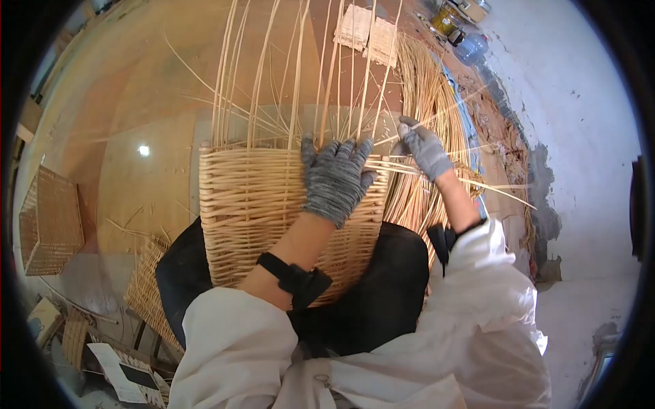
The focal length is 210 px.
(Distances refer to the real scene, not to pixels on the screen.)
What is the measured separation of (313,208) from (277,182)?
75mm

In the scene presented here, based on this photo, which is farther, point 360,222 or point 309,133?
point 360,222

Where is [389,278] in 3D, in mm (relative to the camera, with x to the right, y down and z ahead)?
(113, 120, 345)

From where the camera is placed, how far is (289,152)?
30.0 centimetres

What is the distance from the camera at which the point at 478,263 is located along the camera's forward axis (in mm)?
235

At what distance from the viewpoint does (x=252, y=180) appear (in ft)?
0.966

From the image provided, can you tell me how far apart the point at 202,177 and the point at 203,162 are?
21mm

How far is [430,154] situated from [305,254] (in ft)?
0.786

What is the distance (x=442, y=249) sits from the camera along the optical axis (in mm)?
296

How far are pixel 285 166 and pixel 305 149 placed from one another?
3.8 cm

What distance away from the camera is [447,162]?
0.283m

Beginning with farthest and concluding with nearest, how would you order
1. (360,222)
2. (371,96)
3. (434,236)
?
1. (371,96)
2. (360,222)
3. (434,236)

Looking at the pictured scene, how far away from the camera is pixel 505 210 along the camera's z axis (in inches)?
41.15

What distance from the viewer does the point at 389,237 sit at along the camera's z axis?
0.376 meters

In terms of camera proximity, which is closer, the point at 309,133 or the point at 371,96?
the point at 309,133

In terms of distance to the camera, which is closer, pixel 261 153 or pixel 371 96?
pixel 261 153

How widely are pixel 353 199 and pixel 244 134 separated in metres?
0.626

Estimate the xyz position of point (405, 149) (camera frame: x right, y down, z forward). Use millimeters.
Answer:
(151, -115, 368)

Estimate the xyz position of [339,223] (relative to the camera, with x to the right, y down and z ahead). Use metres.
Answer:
(0.019, 0.017, 0.285)

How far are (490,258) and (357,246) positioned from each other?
0.242 metres

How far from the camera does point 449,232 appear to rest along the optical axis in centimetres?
30.1

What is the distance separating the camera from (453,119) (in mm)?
883

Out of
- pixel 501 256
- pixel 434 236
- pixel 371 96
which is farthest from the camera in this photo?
pixel 371 96
